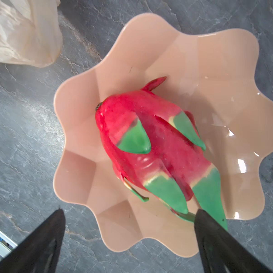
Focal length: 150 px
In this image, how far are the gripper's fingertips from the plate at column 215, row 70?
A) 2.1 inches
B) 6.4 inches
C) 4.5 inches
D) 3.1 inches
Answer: B) 6.4 inches
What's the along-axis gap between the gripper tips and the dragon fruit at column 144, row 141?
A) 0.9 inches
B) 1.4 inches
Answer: B) 1.4 inches
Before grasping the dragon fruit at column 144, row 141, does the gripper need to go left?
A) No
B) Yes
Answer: A) No
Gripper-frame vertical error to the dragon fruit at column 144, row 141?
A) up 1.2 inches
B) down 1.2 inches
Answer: A) up 1.2 inches
